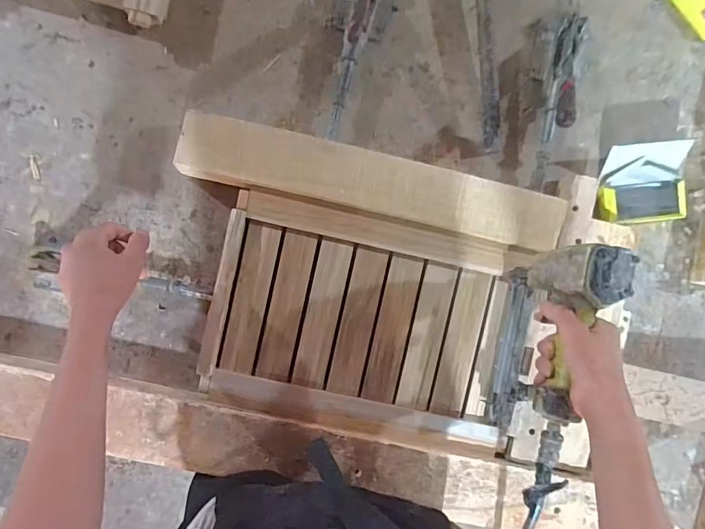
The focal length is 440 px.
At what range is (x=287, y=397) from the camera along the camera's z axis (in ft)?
1.972

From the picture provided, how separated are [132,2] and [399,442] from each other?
69.1 cm

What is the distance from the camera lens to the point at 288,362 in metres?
0.606

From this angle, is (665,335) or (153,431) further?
(665,335)

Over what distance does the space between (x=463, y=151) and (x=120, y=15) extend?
1.725 feet

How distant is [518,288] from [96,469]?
52.5 centimetres

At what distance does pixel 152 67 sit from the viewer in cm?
62.9

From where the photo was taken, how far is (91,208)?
0.607 metres

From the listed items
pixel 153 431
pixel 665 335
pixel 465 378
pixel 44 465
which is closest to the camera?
pixel 44 465

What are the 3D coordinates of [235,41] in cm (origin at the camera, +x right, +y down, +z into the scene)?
(-16.8, -31.4, 64.8)

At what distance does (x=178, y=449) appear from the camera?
558 mm

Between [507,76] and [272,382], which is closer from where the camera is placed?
[272,382]

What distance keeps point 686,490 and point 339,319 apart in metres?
0.621

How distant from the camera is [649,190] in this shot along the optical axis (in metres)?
0.695

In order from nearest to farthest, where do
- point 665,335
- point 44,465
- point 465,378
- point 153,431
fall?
point 44,465 < point 153,431 < point 465,378 < point 665,335

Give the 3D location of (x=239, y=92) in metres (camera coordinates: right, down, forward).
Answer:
(-0.163, -0.243, 0.646)

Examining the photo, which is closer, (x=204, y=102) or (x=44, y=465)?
(x=44, y=465)

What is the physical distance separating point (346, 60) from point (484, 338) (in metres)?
0.437

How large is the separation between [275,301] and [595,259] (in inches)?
15.45

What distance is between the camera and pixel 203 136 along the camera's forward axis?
584 millimetres

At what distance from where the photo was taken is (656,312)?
695 mm

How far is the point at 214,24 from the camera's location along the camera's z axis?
2.123 feet

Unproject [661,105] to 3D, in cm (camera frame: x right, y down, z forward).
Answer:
(47.2, -23.9, 71.8)
